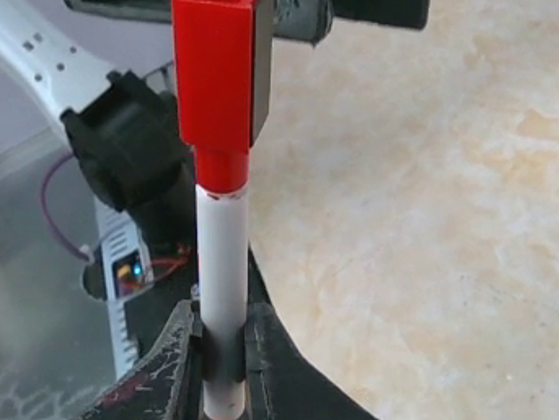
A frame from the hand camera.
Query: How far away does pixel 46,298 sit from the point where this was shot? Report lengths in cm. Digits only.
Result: 57.3
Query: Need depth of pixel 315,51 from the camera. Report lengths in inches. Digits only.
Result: 27.5
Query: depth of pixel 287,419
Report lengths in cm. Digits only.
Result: 8.3
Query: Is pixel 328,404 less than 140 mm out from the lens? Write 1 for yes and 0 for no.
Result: 1
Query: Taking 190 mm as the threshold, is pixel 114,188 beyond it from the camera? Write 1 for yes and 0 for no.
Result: 1
